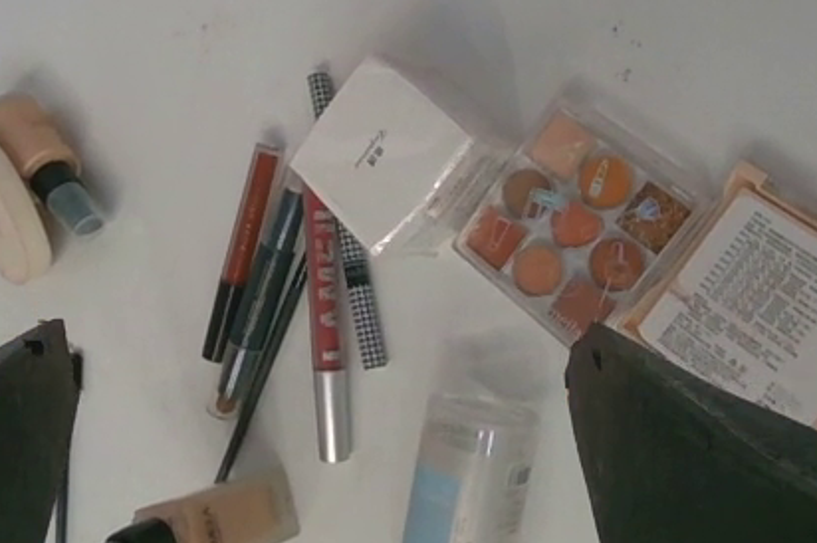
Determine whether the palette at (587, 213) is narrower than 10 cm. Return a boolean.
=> true
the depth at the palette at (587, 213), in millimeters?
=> The distance between the lens and the palette at (587, 213) is 302 mm.
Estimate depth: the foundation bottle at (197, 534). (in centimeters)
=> Seen from the camera, the foundation bottle at (197, 534) lies at a depth of 33.5 cm.
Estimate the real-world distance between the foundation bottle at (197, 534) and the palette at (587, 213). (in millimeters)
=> The segment joining the foundation bottle at (197, 534) and the palette at (587, 213) has a length of 193 mm.
